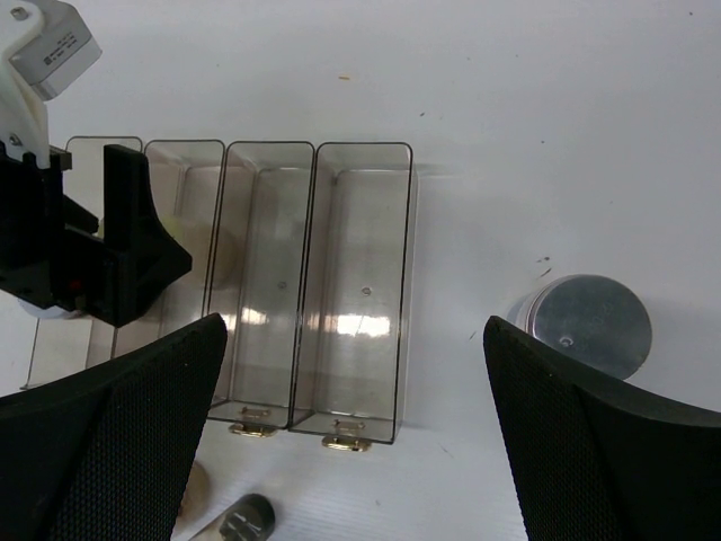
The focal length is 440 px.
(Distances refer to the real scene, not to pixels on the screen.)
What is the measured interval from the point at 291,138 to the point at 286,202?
6.4cm

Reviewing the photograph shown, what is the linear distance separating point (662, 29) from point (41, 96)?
0.463 meters

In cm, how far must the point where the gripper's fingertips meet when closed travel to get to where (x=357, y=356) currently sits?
24.6

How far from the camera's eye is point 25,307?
0.342 metres

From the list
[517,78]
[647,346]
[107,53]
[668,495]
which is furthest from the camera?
[107,53]

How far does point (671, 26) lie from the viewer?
0.380 meters

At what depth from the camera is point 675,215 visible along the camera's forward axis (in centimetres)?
35.8

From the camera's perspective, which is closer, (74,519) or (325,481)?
(74,519)

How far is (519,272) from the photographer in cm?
37.4

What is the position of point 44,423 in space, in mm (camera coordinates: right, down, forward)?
(-50, 24, 68)

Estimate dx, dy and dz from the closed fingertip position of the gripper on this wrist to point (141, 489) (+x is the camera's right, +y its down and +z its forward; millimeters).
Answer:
(-44, 30, -54)

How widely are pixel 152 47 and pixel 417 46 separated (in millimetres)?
285

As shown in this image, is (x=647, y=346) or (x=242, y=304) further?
(x=242, y=304)

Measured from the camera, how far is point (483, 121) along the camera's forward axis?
39.7 cm

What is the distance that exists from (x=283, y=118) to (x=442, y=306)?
0.777ft

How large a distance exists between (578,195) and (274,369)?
12.05 inches

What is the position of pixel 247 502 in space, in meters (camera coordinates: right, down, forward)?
(-0.105, 0.199, 0.372)

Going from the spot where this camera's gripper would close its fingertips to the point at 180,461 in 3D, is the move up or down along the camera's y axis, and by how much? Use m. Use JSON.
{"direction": "down", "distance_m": 0.032}

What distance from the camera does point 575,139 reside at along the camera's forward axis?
0.381 meters

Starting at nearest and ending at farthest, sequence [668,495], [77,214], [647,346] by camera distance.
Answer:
1. [668,495]
2. [647,346]
3. [77,214]

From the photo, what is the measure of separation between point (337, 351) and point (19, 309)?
343 mm

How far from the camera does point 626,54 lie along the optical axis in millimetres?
383

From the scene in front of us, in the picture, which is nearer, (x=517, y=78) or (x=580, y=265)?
(x=580, y=265)

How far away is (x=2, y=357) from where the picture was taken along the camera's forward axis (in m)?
0.450

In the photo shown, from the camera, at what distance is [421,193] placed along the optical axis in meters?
0.398

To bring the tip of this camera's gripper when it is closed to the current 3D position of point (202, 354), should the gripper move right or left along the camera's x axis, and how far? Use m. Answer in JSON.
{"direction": "left", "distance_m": 0.043}

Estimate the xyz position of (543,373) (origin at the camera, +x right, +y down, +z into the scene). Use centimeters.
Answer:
(3.8, 2.3, 9.7)
